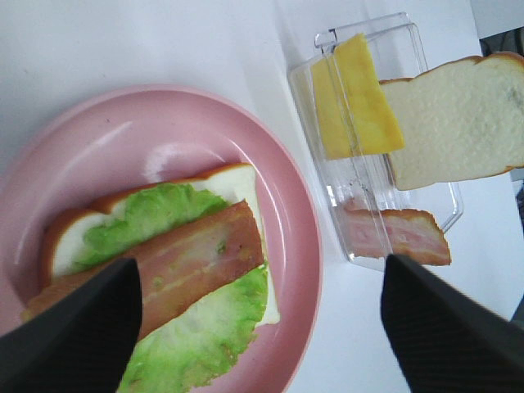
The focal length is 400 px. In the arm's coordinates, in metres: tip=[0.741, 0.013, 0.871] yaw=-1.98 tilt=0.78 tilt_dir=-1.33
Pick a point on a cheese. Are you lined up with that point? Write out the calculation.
Cheese: at (364, 128)
Where the gripper would land if it went straight down: (124, 253)
Error right in the picture ≈ 0.157 m
Error up in the picture ≈ 0.080 m
Picture right, in the arm's axes = (cos(yaw), sin(yaw)) = (cos(-1.98), sin(-1.98)) = (-0.398, -0.917)
Picture up, in the arm's axes = (-sin(yaw), cos(yaw)) = (0.917, -0.398)
Move = error right * picture right + error up * picture up = 0.157 * (-0.398, -0.917) + 0.080 * (0.917, -0.398) = (0.011, -0.176) m
New position = tip + move = (0.741, 0.013) + (0.011, -0.176) = (0.752, -0.163) m
Distance to move = sqrt(0.011^2 + (-0.176)^2) = 0.176 m
Lined up (within 0.02 m)? 0.176 >= 0.02, so no
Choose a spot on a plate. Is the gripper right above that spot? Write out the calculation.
Plate: at (132, 137)
Where the gripper would land if it went straight down: (124, 253)
Error right in the picture ≈ 0.009 m
Error up in the picture ≈ 0.063 m
Picture right, in the arm's axes = (cos(yaw), sin(yaw)) = (cos(-1.98), sin(-1.98)) = (-0.398, -0.917)
Picture up, in the arm's axes = (-sin(yaw), cos(yaw)) = (0.917, -0.398)
Move = error right * picture right + error up * picture up = 0.009 * (-0.398, -0.917) + 0.063 * (0.917, -0.398) = (0.054, -0.033) m
New position = tip + move = (0.741, 0.013) + (0.054, -0.033) = (0.795, -0.020) m
Distance to move = sqrt(0.054^2 + (-0.033)^2) = 0.063 m
Lined up (within 0.02 m)? 0.063 >= 0.02, so no
